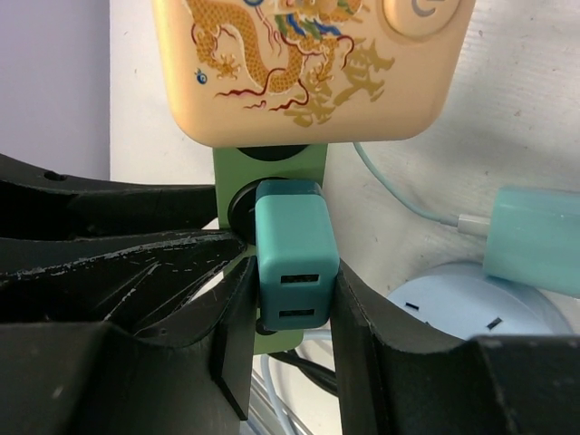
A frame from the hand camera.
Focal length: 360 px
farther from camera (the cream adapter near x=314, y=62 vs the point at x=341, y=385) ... the point at x=341, y=385
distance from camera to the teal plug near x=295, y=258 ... 11.4 cm
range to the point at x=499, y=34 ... 16.7 cm
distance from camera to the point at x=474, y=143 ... 18.3 cm
